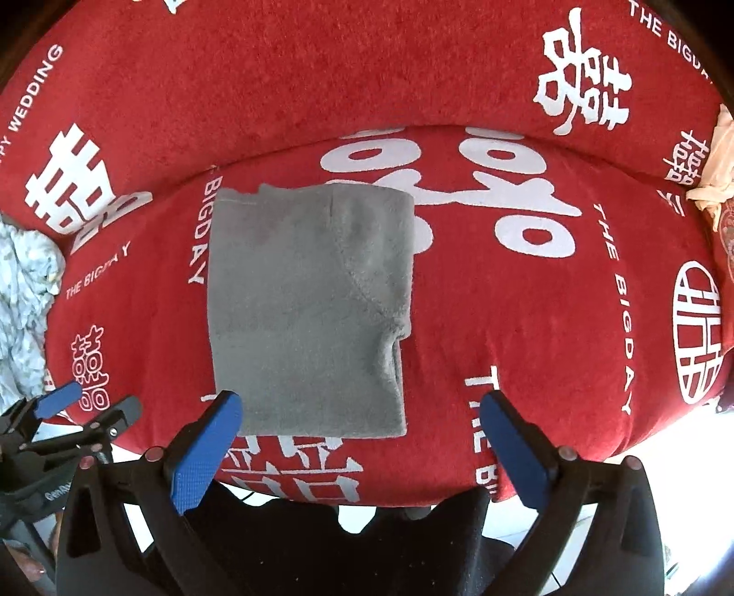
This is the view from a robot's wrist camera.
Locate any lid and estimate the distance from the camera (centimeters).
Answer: No lid in view, so I can't say.
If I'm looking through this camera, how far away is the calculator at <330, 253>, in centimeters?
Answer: I can't find the calculator in this picture.
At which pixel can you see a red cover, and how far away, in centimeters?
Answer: <528, 321>, 28.5 cm
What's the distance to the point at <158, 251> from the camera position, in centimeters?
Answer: About 39.3 cm
